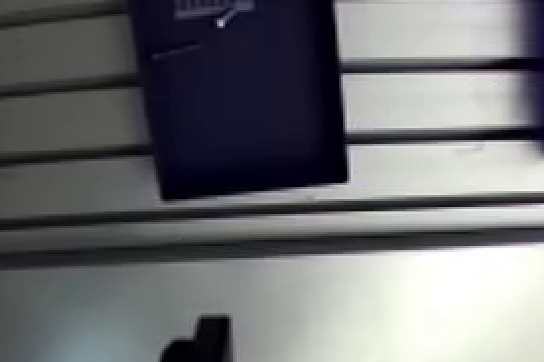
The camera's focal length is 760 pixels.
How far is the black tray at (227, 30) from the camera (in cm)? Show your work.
Physical size: about 12.8 cm
Opposite edges: (135, 40), (333, 19)
Size in the image = sqrt((333 - 135)^2 + (40 - 19)^2) = 199 px
Distance = focal length * physical size / size in the image = 760 * 12.8 / 199 = 48.9 cm
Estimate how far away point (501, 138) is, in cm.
51.3
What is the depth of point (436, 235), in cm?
54.4
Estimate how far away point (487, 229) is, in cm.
54.4
